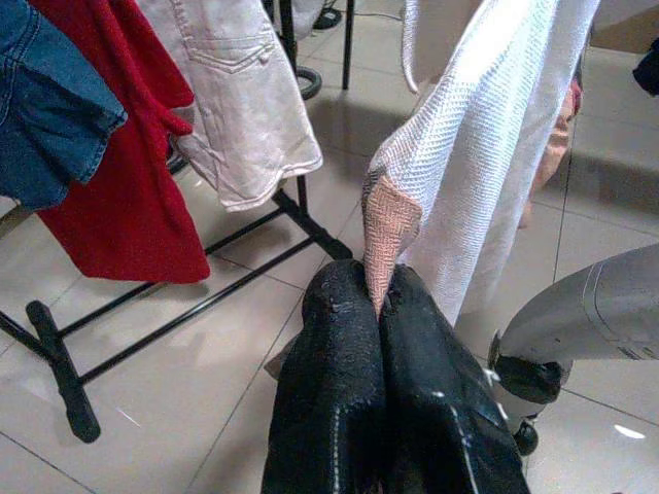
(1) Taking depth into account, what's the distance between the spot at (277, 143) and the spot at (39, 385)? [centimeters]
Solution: 76.4
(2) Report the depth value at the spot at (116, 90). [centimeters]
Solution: 49.4
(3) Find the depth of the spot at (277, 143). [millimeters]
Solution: 672
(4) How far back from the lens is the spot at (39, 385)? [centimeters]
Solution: 91.4
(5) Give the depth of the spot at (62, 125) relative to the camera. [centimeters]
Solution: 49.3
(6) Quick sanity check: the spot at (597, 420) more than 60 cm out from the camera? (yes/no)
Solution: yes
